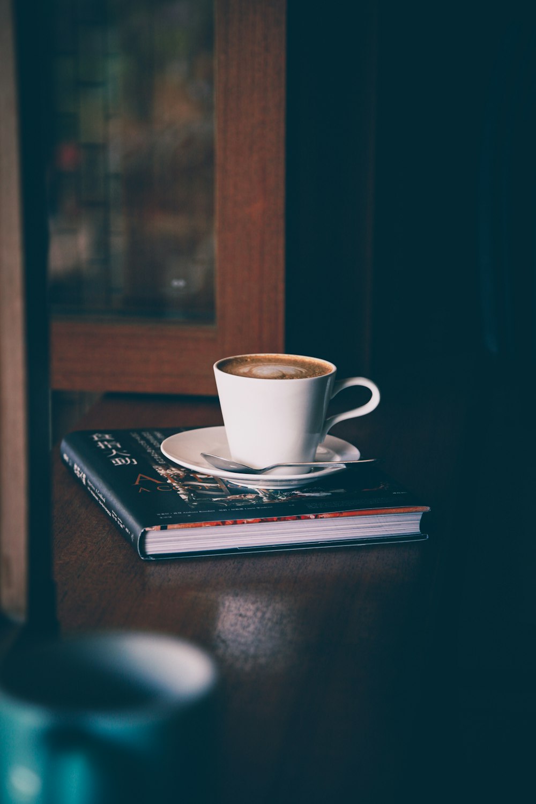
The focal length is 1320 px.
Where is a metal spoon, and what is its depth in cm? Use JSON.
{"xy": [251, 470], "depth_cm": 93.5}
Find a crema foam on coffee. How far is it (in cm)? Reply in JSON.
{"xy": [275, 366], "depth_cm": 100.3}
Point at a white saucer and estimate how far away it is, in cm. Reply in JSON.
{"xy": [220, 446], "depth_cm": 99.7}
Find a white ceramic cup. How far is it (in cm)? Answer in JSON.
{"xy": [281, 411], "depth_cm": 93.5}
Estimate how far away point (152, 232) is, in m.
1.299
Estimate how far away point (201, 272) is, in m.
1.273
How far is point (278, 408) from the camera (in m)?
0.933
